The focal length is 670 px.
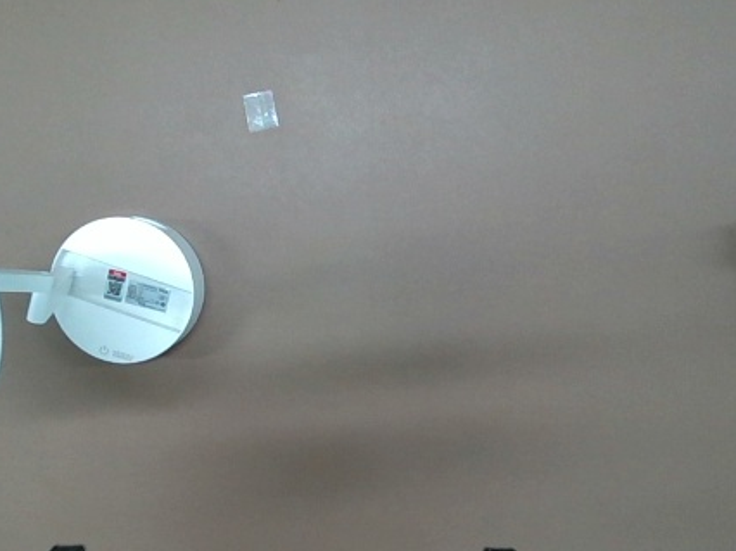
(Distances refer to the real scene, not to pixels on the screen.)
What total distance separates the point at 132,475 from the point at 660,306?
1.547 ft

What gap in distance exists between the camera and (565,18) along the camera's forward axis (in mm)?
541

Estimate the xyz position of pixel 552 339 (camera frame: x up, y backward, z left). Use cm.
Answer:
(-5.4, -56.3, -15.2)

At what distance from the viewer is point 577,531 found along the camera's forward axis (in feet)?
1.896

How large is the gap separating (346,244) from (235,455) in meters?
0.205

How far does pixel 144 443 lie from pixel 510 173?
1.258 feet

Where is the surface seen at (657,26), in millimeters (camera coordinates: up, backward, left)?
(193, -543, -224)

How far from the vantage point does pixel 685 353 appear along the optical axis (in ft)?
1.859

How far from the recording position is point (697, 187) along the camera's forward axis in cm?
55.5

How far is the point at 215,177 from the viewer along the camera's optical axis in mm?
546

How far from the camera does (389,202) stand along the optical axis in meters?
0.551

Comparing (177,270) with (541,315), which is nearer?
(177,270)

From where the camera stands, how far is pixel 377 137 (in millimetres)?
546

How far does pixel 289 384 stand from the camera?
56.3cm

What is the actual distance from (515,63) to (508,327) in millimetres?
211

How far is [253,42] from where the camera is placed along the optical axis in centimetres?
53.8

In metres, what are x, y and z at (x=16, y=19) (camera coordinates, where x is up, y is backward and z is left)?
(0.207, -0.532, 0.284)

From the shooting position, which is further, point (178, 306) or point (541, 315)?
point (541, 315)

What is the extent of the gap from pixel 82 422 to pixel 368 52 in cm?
39.4

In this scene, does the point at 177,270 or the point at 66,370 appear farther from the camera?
the point at 66,370

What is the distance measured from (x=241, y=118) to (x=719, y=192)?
0.390 m
